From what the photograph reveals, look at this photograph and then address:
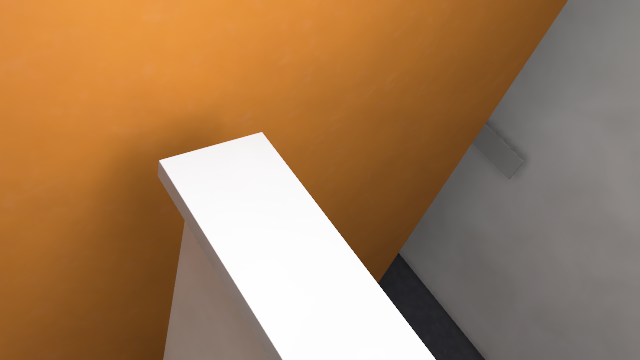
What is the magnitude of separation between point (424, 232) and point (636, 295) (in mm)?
1204

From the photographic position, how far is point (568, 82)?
2.308 metres

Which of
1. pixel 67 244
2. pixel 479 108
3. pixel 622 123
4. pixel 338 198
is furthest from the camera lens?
pixel 622 123

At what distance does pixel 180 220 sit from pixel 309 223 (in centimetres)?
52.9

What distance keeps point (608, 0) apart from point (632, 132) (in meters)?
0.521

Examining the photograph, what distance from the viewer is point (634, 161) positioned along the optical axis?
2.185 metres

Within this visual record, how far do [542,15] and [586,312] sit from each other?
155.5 centimetres

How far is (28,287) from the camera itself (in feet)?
3.803

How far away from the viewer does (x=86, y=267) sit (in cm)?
122.8

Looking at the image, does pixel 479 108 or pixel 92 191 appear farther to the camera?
pixel 479 108

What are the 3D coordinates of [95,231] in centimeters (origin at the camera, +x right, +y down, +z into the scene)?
(-47.3, 10.9, 115.1)

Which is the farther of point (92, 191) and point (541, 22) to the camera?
point (541, 22)

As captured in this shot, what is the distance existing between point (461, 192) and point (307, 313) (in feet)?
7.601

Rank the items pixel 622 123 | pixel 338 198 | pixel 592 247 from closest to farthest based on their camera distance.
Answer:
pixel 338 198 < pixel 622 123 < pixel 592 247

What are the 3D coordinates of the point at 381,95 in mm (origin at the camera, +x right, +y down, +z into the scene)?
(161, -221, 1429)

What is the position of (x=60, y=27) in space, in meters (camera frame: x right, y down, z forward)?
(-0.364, -0.214, 0.765)

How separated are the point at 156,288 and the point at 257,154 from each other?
717 millimetres

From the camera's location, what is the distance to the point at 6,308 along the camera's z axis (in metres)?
1.169

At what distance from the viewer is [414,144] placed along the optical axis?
5.878 feet

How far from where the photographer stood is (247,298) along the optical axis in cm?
76.9

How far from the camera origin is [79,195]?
3.415 ft

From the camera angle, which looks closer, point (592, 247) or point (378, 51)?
point (378, 51)

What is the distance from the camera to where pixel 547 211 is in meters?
2.566
